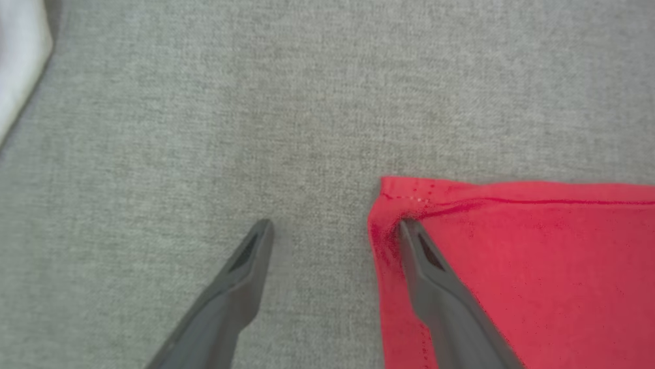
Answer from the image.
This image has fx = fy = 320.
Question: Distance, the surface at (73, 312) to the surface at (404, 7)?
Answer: It comes to 14.8cm.

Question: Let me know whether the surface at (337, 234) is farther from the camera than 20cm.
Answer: No.

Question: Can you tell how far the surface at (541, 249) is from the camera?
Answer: I'd say 9.9cm.

